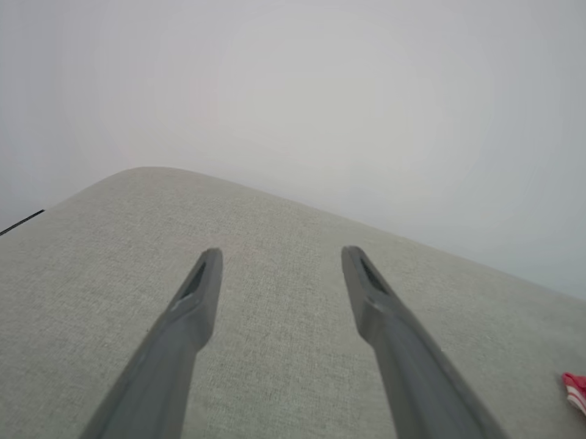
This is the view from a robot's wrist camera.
The distance between the camera and the surface at [188, 314] comes out to eight centimetres.
Comparing the surface at [130, 182] and the surface at [112, 30], the smaller distance from the camera belongs to the surface at [130, 182].
From the viewpoint of this photo, the surface at [209, 399] is eighteen centimetres away.
Of the surface at [156, 147] and the surface at [510, 72], the more distant from the viewpoint is the surface at [156, 147].
The z-distance from the camera to the surface at [386, 58] is forty-six centimetres.
